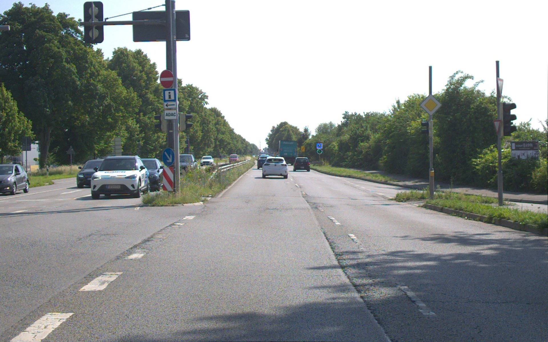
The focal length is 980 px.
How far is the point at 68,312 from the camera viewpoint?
9.22 metres

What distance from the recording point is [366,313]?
9.13m

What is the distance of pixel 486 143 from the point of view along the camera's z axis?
188ft

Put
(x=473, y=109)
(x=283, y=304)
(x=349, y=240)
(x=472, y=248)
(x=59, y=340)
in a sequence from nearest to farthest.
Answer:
(x=59, y=340) < (x=283, y=304) < (x=472, y=248) < (x=349, y=240) < (x=473, y=109)

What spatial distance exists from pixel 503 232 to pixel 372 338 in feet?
36.1

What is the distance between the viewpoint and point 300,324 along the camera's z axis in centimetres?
851

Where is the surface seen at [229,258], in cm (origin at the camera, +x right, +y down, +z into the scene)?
(-60, 128, 1394)

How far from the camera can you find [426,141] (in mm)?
69197

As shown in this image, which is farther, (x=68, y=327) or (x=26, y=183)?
(x=26, y=183)

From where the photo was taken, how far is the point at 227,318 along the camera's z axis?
8889 mm

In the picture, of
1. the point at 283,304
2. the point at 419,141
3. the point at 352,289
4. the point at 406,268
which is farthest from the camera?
the point at 419,141

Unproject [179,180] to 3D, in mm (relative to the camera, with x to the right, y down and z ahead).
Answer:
(-2944, 418, 31034)

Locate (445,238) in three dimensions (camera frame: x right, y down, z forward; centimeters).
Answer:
(301, 122, 1697)

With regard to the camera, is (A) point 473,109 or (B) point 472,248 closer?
(B) point 472,248

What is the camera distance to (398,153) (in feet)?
258

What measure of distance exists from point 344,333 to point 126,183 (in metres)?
29.1

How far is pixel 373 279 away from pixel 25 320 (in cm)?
438

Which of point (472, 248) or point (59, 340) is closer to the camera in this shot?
point (59, 340)

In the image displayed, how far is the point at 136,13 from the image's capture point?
1273 inches

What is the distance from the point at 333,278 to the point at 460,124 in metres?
47.7

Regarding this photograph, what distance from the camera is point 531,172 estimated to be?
5045cm

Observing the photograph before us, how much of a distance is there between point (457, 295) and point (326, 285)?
5.29 ft

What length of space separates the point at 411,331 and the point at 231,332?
4.96 ft
